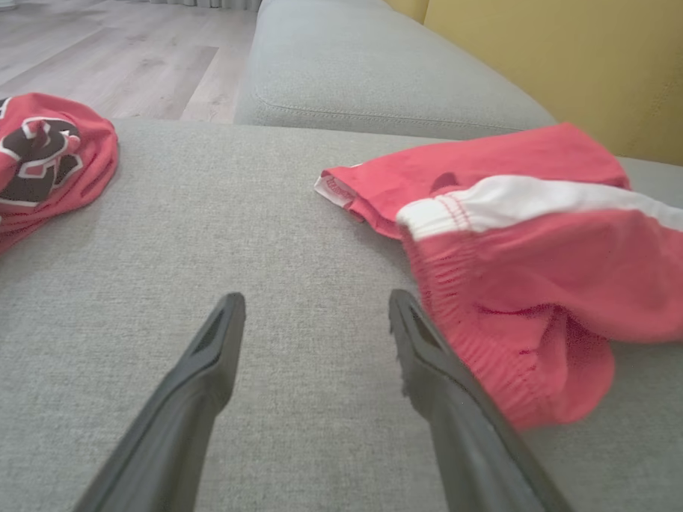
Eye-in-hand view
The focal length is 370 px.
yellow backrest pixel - (622, 53)
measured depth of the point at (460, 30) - 113 centimeters
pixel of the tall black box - Tall black box not found
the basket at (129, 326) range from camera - Not in the image
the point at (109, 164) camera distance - 26 centimeters
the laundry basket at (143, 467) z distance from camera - Not in frame
